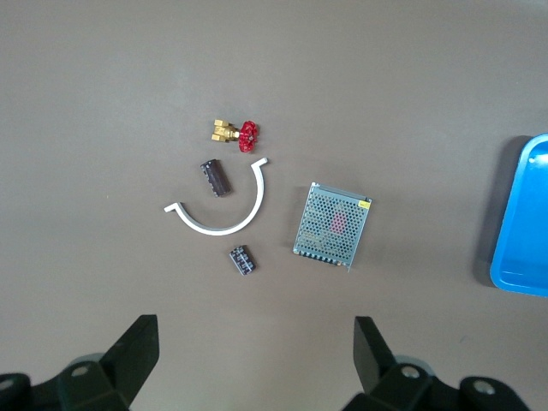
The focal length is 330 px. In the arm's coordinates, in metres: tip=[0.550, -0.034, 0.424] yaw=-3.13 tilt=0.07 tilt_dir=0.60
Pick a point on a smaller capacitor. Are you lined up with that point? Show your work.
Smaller capacitor: at (216, 175)
Where the gripper would land: (284, 213)
Offset right in the picture ≈ -0.114 m
Offset up in the picture ≈ 0.069 m
Picture right, in the arm's axes = (cos(yaw), sin(yaw)) = (cos(-3.13), sin(-3.13)) = (-1.000, -0.012)
Picture up, in the arm's axes = (-sin(yaw), cos(yaw)) = (0.012, -1.000)
Move = offset right × picture right + offset up × picture up = -0.114 × (-1.000, -0.012) + 0.069 × (0.012, -1.000) = (0.115, -0.068) m
New position = tip + move = (0.550, -0.034) + (0.115, -0.068) = (0.665, -0.102) m
Distance to move = √(0.115² + (-0.068)²) = 0.134 m
Lined up (within 0.02 m)? 0.134 ≥ 0.02, so no
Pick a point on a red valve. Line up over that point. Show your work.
Red valve: at (248, 132)
Where the gripper would land: (284, 213)
Offset right in the picture ≈ -0.054 m
Offset up in the picture ≈ 0.139 m
Picture right, in the arm's axes = (cos(yaw), sin(yaw)) = (cos(-3.13), sin(-3.13)) = (-1.000, -0.012)
Picture up, in the arm's axes = (-sin(yaw), cos(yaw)) = (0.012, -1.000)
Move = offset right × picture right + offset up × picture up = -0.054 × (-1.000, -0.012) + 0.139 × (0.012, -1.000) = (0.056, -0.138) m
New position = tip + move = (0.550, -0.034) + (0.056, -0.138) = (0.606, -0.172) m
Distance to move = √(0.056² + (-0.138)²) = 0.149 m
Lined up to begin with (within 0.02 m)? 0.149 ≥ 0.02, so no
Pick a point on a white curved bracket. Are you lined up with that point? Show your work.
White curved bracket: at (175, 207)
Where the gripper would land: (284, 213)
Offset right in the picture ≈ -0.188 m
Offset up in the picture ≈ 0.015 m
Picture right, in the arm's axes = (cos(yaw), sin(yaw)) = (cos(-3.13), sin(-3.13)) = (-1.000, -0.012)
Picture up, in the arm's axes = (-sin(yaw), cos(yaw)) = (0.012, -1.000)
Move = offset right × picture right + offset up × picture up = -0.188 × (-1.000, -0.012) + 0.015 × (0.012, -1.000) = (0.188, -0.013) m
New position = tip + move = (0.550, -0.034) + (0.188, -0.013) = (0.738, -0.047) m
Distance to move = √(0.188² + (-0.013)²) = 0.188 m
Lined up (within 0.02 m)? 0.188 ≥ 0.02, so no
